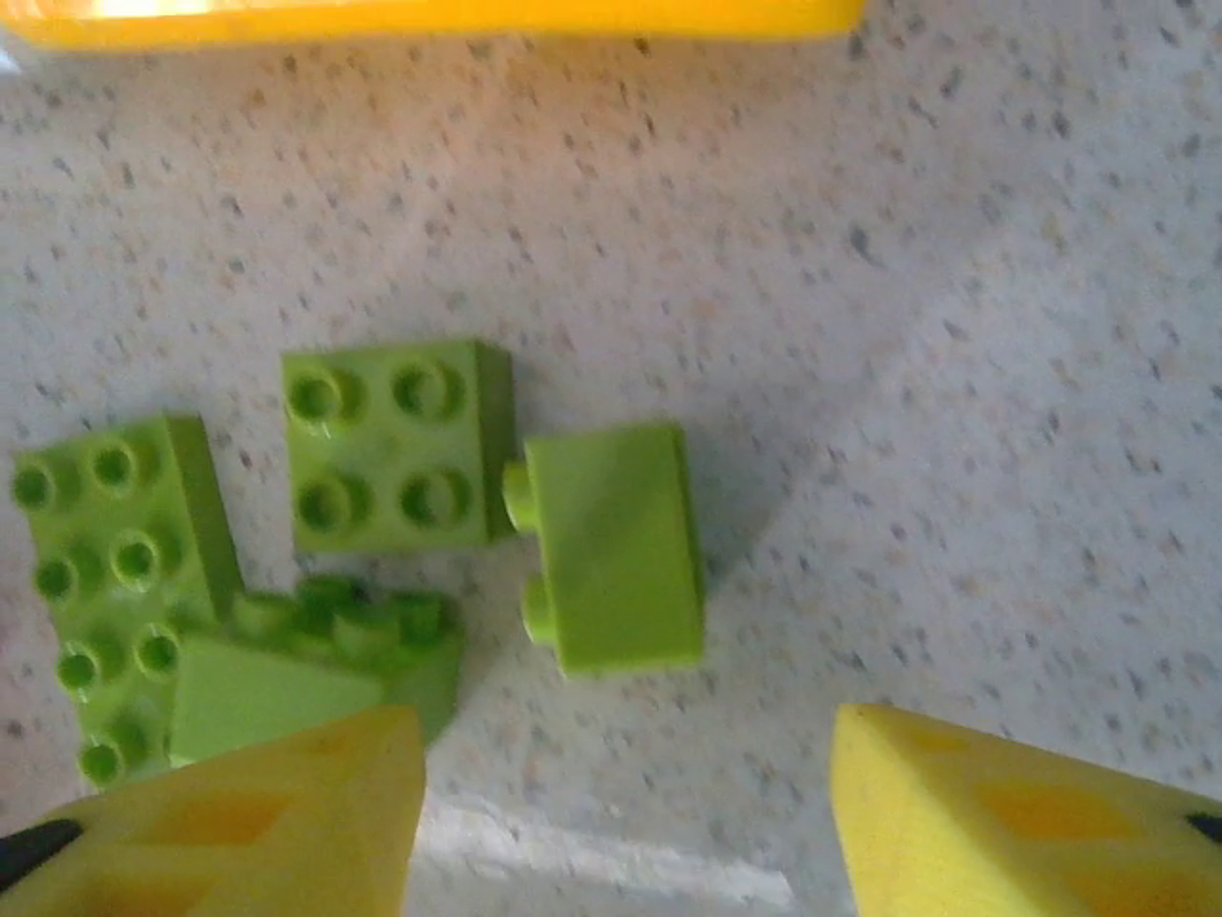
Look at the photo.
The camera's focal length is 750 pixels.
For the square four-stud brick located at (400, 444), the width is thirty-five millimetres.
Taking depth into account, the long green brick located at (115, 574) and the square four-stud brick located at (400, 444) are sixty-two millimetres apart.
